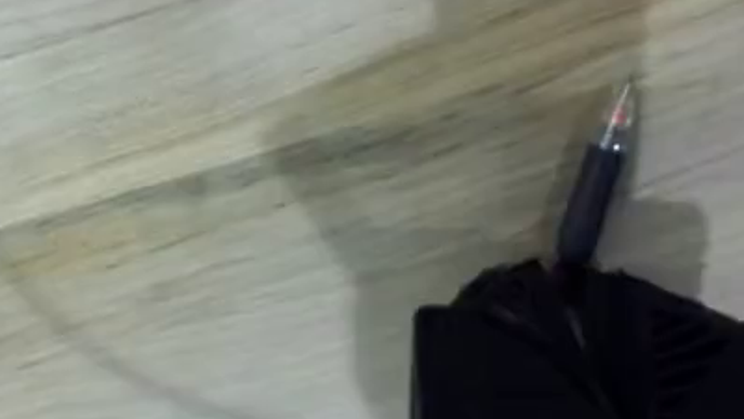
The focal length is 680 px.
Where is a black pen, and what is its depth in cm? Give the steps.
Pixel: (599, 174)
Opposite edges: (567, 266), (632, 81)
Size in the image = √((632 - 567)² + (266 - 81)²) = 196 px
Physical size ≈ 5.6 cm
Depth = focal length × physical size / size in the image = 680 × 5.6 / 196 = 19.4 cm
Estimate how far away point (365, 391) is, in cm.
22.4
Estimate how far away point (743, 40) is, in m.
0.188
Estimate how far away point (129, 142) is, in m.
0.197
